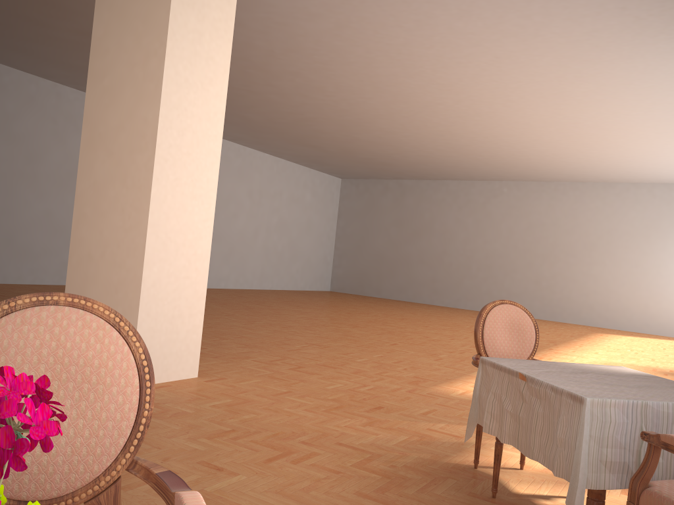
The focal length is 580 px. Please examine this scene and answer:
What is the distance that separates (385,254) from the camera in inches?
771

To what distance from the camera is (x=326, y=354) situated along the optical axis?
21.5 ft

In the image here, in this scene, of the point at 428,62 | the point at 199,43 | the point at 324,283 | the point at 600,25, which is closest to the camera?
the point at 199,43

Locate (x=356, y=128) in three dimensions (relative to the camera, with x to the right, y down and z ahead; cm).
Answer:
(42, -287, 1277)

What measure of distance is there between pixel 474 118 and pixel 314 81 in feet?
10.5

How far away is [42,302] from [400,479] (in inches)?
88.3

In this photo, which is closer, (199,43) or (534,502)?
(534,502)

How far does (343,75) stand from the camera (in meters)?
9.27

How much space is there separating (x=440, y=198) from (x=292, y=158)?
490 cm

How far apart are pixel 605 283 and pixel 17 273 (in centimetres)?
1432

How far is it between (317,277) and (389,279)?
2454 millimetres

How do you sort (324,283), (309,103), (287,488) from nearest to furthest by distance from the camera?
(287,488), (309,103), (324,283)

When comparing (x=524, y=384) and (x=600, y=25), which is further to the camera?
(x=600, y=25)

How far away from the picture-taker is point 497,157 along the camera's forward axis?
1429 centimetres

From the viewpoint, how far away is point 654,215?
15461mm

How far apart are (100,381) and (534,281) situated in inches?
671

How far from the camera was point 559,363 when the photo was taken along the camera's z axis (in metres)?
2.76

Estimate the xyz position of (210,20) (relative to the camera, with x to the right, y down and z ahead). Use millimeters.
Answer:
(-979, -1862, 4532)

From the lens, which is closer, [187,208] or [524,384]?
[524,384]

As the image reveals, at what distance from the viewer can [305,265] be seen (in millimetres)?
19236

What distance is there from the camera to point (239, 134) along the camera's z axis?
48.3ft

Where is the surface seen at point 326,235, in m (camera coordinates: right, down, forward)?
(-0.37, -0.82, 20.15)

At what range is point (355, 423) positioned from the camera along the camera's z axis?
12.7ft
